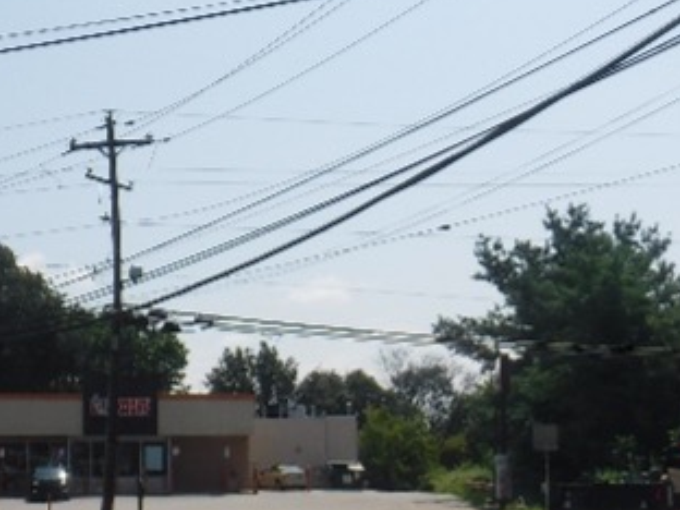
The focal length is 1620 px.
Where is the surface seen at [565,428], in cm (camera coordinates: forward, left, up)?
(6273, -874, -672)

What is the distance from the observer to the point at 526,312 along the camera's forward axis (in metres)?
70.4

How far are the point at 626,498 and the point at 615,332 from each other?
3711 cm

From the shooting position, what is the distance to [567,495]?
27007 millimetres

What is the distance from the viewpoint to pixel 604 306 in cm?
6232

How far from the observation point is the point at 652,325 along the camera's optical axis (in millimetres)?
61482

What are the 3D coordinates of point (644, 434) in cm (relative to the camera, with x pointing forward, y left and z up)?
(6142, -1152, -682)

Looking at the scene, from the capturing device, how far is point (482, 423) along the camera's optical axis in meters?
71.3

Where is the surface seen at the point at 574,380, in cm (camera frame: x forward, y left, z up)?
(6236, -900, -483)

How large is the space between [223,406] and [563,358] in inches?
878

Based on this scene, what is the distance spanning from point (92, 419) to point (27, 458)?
9861 mm

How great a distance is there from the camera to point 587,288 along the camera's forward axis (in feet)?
206

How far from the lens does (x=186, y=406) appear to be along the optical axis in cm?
7852

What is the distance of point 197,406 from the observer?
78776 millimetres

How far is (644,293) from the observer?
205ft
